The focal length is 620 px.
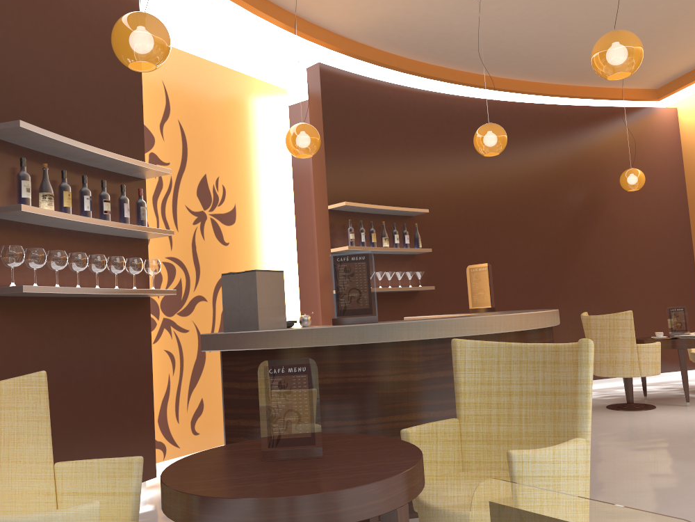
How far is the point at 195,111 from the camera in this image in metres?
6.02

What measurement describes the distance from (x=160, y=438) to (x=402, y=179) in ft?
12.4

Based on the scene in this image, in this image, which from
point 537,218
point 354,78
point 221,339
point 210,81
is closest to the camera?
point 221,339

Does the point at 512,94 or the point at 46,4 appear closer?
the point at 46,4

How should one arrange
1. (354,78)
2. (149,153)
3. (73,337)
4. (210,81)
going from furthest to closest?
(354,78)
(210,81)
(149,153)
(73,337)

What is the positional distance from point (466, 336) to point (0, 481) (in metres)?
2.26

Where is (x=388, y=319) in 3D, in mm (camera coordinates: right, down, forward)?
(452, 642, 6743)

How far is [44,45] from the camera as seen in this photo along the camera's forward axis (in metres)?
3.79

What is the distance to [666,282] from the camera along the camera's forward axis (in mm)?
8519

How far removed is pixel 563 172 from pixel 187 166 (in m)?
5.04

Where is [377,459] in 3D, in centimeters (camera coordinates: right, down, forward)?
(10, 65, 201)

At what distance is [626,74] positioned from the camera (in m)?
3.87

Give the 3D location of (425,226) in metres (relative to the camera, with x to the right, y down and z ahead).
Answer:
(0.92, -0.40, 7.24)

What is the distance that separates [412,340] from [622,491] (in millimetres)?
1670

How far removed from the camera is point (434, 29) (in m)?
6.32

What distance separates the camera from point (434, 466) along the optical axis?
8.41 feet

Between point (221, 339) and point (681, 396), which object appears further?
point (681, 396)

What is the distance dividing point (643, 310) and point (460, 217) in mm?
3033

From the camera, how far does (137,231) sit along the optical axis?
4104 mm

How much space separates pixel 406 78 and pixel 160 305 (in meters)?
3.93

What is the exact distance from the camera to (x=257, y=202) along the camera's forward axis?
6.58 m

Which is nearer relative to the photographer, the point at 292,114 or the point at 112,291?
the point at 112,291

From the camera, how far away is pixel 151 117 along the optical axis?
5.58 m
